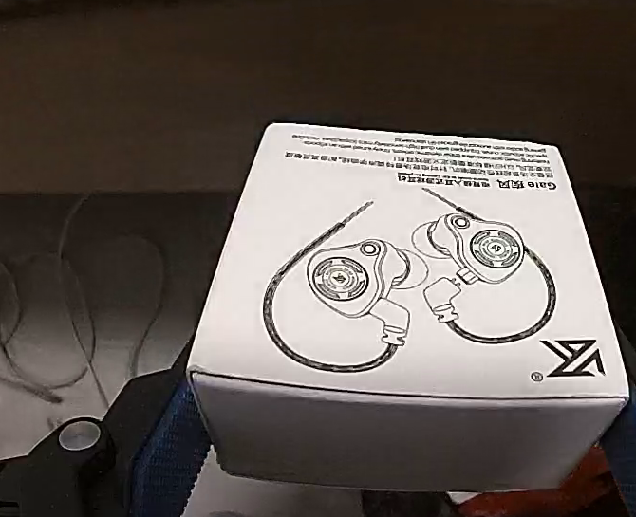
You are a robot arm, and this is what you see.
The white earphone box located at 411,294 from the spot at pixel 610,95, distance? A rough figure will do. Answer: 191mm
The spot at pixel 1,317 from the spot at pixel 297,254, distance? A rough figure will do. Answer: 619mm
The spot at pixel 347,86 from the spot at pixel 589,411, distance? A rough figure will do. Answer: 180mm
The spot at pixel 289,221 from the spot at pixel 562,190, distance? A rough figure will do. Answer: 58mm
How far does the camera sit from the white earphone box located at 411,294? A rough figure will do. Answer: 98mm
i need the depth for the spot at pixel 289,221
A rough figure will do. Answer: 110mm
